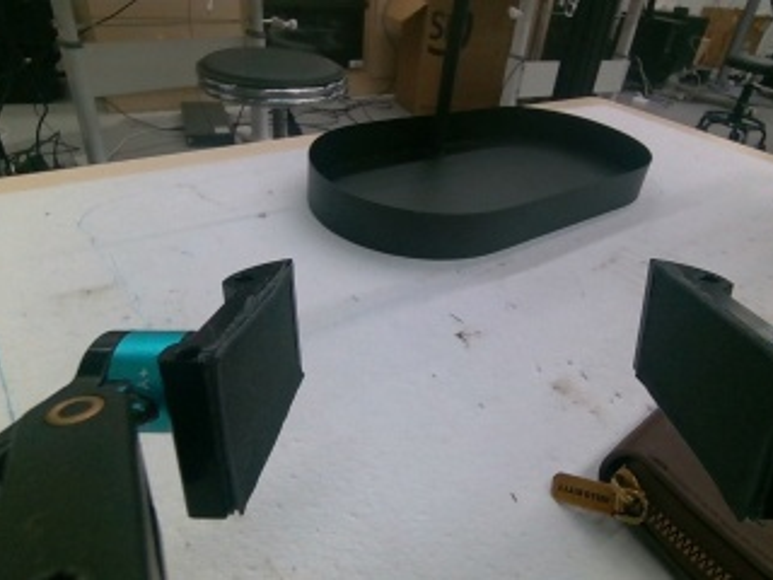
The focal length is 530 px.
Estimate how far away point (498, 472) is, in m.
0.18
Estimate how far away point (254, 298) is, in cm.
8.9
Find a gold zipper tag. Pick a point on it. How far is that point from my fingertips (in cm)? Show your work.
Where the fingertips would meet: pixel (470, 319), depth ≈ 11.2 cm
Gold zipper tag: pixel (617, 499), depth ≈ 16.0 cm
Forward = object depth − fingertip depth = 16.0 − 11.2 = 4.8 cm
Right of the fingertips ≈ 5.0 cm
Down from the fingertips ≈ 5.8 cm
Straight-line distance = √(forward² + right² + down²) = √(4.8² + 5.0² + 5.8²) = 9.0 cm
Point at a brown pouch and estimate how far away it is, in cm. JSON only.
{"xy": [711, 547], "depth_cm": 14.4}
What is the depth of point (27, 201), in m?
0.31
